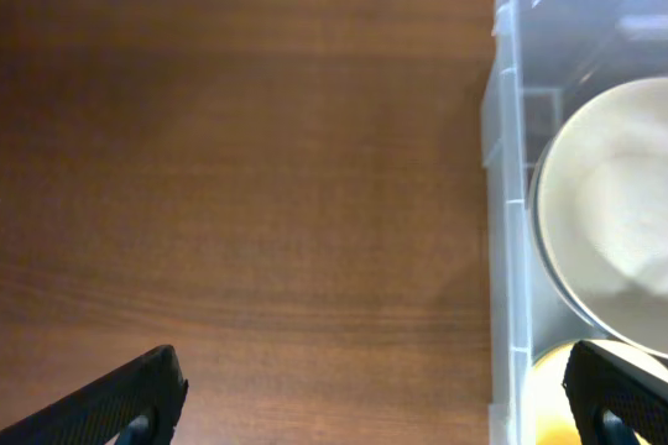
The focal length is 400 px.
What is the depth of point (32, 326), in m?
0.358
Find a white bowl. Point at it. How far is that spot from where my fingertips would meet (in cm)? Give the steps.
Where the fingertips would meet: at (374, 365), depth ~ 9.5 cm
White bowl: at (653, 202), depth ~ 33.4 cm
Forward = object depth - fingertip depth = 33.4 - 9.5 = 23.9 cm
Right of the fingertips ~ 23.2 cm
Down from the fingertips ~ -5.2 cm
Straight-line distance = sqrt(forward**2 + right**2 + down**2) = sqrt(23.9**2 + 23.2**2 + (-5.2)**2) = 33.7 cm
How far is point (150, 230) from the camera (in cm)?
37.0
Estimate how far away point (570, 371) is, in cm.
9.5
